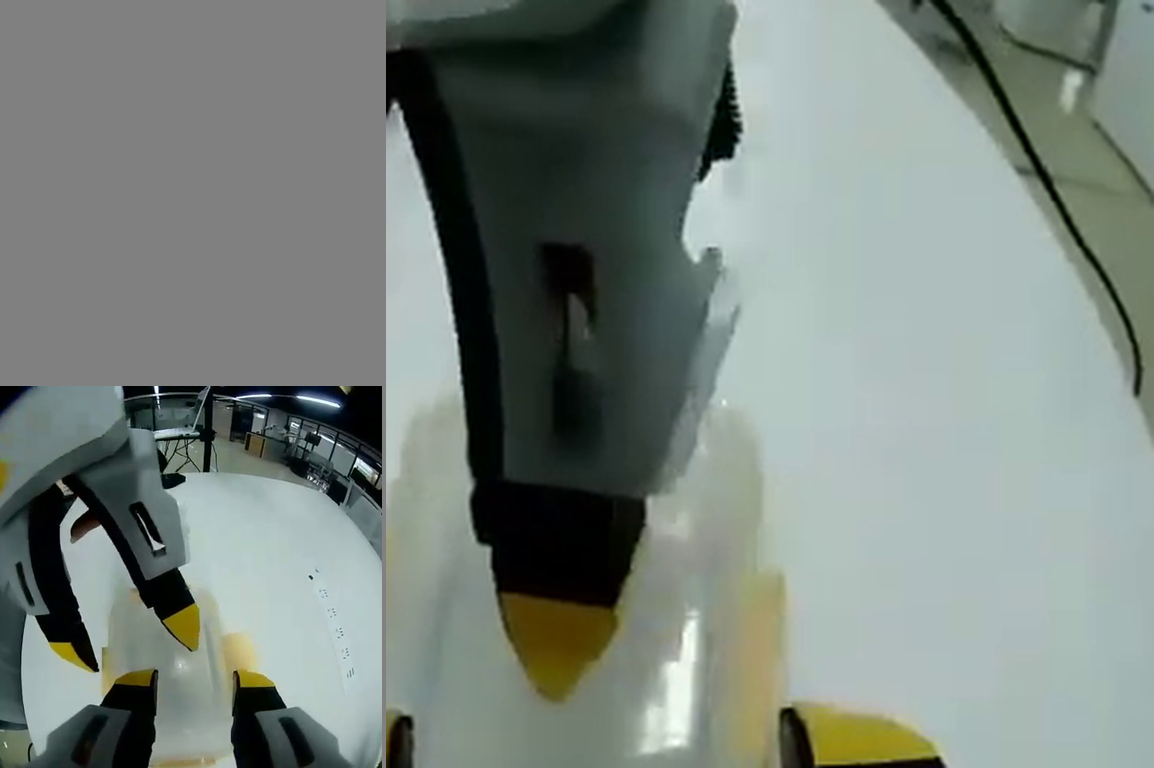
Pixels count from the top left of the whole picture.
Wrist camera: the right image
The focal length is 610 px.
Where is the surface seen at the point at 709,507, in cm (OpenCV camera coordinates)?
(-2.3, 4.9, 23.9)

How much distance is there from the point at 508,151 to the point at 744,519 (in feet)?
0.649

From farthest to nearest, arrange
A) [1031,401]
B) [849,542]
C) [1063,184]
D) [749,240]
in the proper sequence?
1. [1063,184]
2. [749,240]
3. [1031,401]
4. [849,542]

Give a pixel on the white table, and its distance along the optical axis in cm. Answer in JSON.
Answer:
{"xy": [959, 432], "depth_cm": 28.0}

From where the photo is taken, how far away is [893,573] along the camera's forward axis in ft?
0.769

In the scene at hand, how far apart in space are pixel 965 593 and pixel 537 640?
0.189 metres

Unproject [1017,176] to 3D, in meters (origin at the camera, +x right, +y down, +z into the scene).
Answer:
(0.203, -0.160, 0.435)

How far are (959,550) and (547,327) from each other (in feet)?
0.718

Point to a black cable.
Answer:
(1011,113)

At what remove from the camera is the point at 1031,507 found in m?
0.263

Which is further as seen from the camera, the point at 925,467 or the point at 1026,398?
the point at 1026,398

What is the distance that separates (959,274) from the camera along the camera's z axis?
348 mm

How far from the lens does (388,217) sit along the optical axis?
0.320m

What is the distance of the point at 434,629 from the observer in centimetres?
18.8

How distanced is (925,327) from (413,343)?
26.3cm

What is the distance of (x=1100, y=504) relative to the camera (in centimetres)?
27.0

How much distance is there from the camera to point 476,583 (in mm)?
202

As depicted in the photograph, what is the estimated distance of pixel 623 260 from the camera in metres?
0.065

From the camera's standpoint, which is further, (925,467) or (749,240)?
(749,240)
